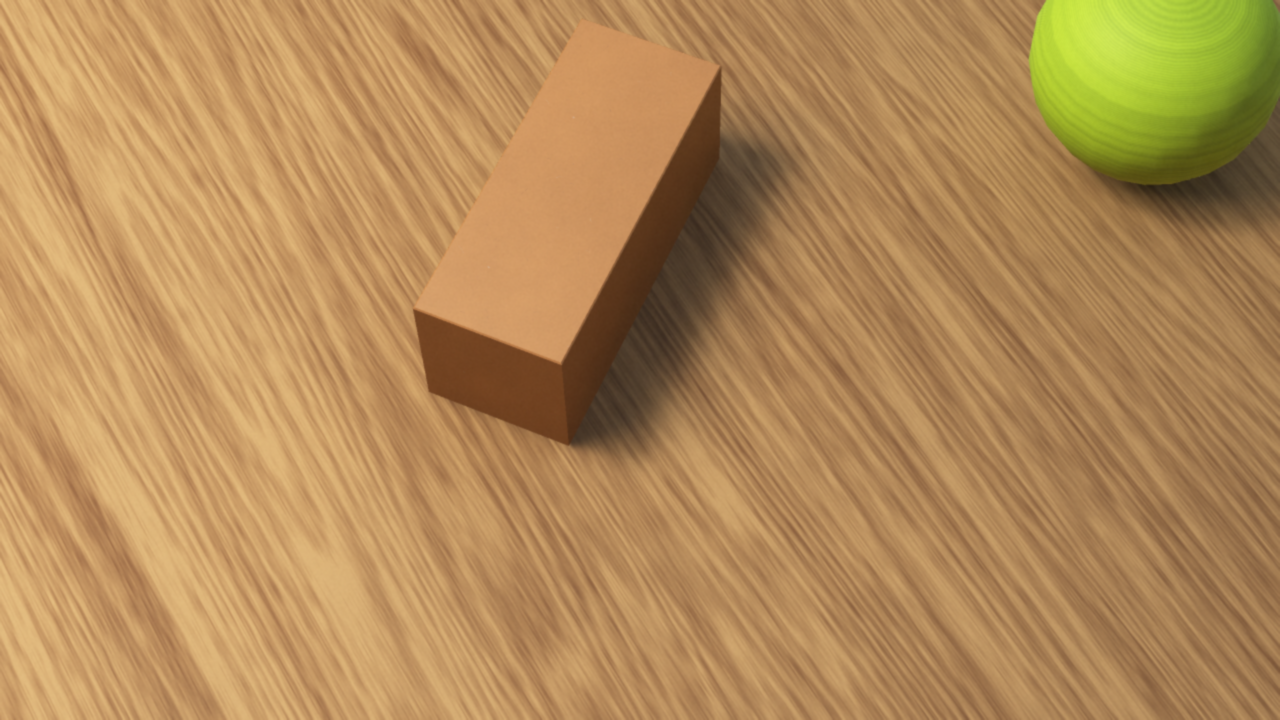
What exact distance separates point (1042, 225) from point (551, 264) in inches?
6.10

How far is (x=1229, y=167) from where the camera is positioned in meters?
0.68

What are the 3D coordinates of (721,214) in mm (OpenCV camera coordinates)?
(24, -43, 672)

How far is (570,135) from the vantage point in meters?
0.63

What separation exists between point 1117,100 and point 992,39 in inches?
3.28

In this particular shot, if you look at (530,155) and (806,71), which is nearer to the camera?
(530,155)

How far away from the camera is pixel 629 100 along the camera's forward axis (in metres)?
0.64

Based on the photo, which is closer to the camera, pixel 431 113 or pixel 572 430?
pixel 572 430

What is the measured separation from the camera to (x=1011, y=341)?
648 millimetres

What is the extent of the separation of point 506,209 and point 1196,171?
0.650 ft

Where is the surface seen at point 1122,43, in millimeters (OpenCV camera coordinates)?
(134, -88, 625)

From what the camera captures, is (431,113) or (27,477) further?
(431,113)

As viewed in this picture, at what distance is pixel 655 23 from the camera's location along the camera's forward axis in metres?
0.71

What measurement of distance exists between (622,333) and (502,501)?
0.06m

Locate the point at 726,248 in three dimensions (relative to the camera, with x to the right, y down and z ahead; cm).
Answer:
(2.5, -3.3, 66.6)

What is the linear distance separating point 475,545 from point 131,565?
0.308 ft

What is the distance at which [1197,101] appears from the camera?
62.4cm

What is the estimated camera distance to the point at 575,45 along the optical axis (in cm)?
64.8

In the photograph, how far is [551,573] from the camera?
613 mm

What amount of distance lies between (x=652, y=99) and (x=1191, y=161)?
153mm

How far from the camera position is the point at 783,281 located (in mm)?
659
